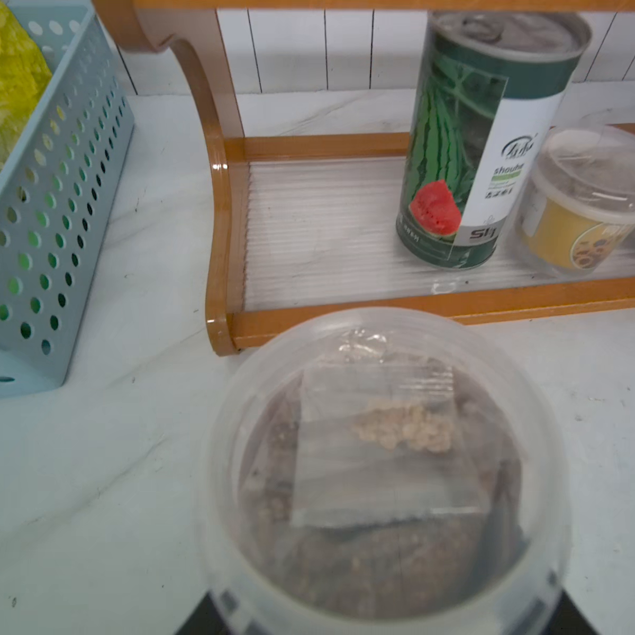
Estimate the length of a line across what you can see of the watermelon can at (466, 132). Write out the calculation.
Physical size ≈ 6.4 cm
Edge pixels: (413, 123), (541, 145)
Size in pixels = √((541 - 413)² + (145 - 123)²) = 130 px
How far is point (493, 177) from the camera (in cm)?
18.3
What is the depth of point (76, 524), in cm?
16.3
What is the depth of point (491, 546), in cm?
8.3
